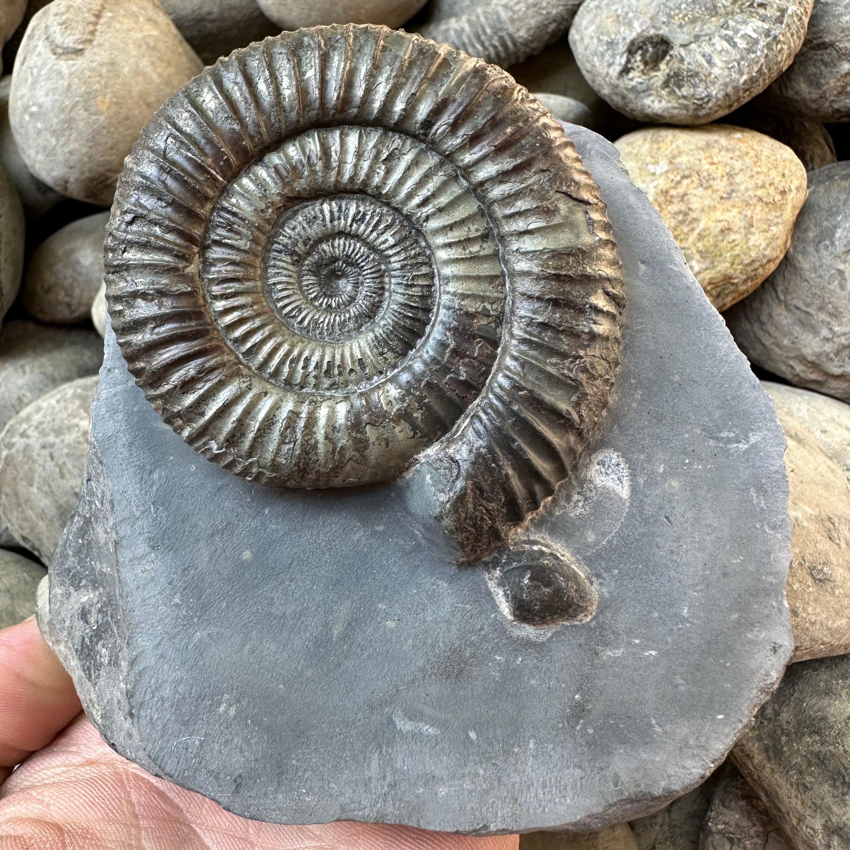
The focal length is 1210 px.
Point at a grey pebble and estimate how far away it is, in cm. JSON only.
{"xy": [66, 272], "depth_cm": 24.3}
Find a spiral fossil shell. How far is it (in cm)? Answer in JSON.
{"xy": [369, 272], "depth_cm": 16.9}
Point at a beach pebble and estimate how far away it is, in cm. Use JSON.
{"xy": [720, 199], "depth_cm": 20.8}
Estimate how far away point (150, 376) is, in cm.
17.2
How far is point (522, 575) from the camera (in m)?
0.172
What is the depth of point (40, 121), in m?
0.219
